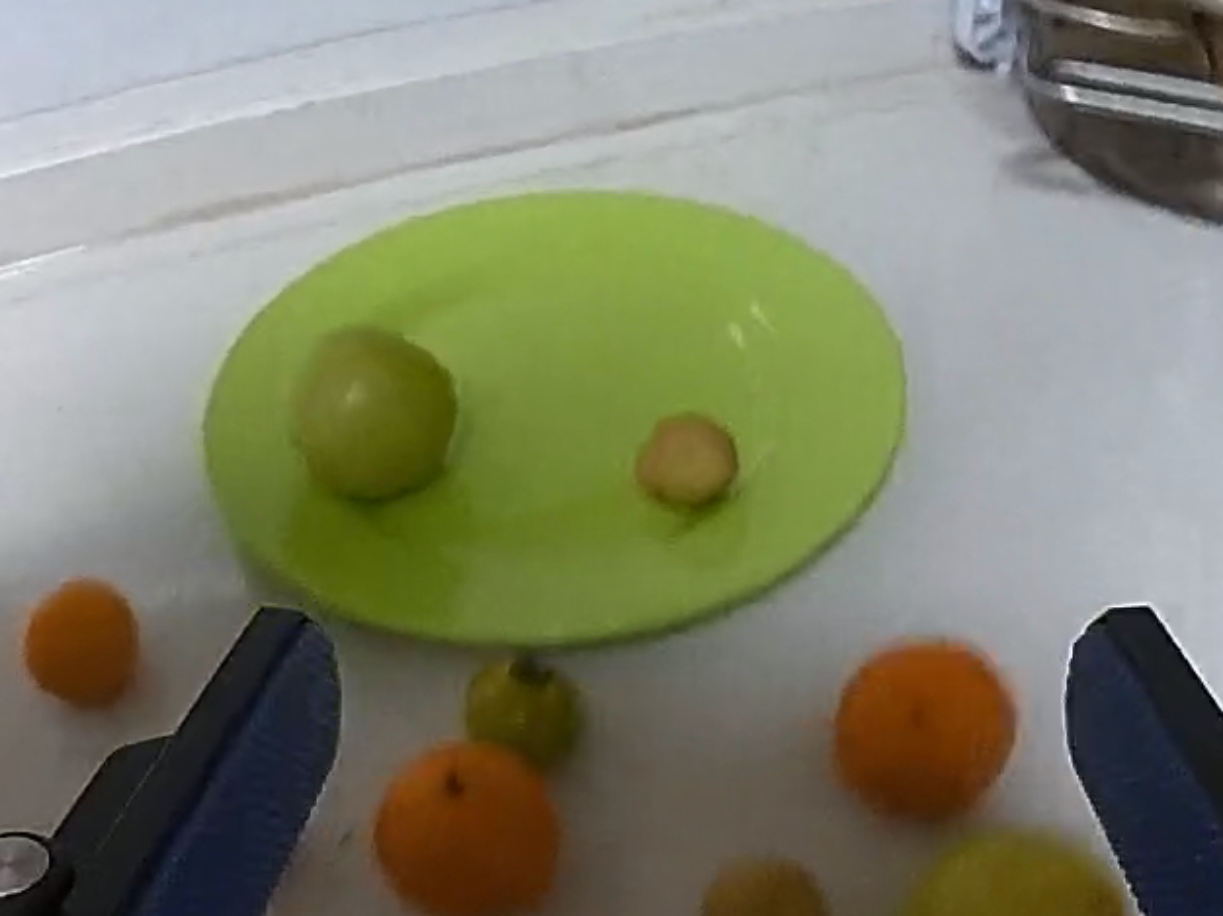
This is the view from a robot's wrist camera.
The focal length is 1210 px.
### Which way, right or left, would the small brown round fruit seen at x=766, y=909 travel in the picture if someone kicked it straight at the oval orange fruit seen at x=463, y=838?
left

### Moving the center of a region of interest from the oval orange fruit seen at x=463, y=838 over to the small brown round fruit seen at x=766, y=909, is the horizontal move to the right or left?
right

### For an observer way out past the large green fruit seen at x=376, y=407 and the small brown round fruit seen at x=766, y=909, facing the camera, which would be the foreground object, the small brown round fruit seen at x=766, y=909 or the large green fruit seen at x=376, y=407?
the large green fruit

### If someone wrongly assumed the small brown round fruit seen at x=766, y=909 and the large green fruit seen at x=376, y=407 were equally far from the camera, would they overestimate or underestimate how big the small brown round fruit seen at x=766, y=909 is compared with the large green fruit seen at x=376, y=407?
overestimate

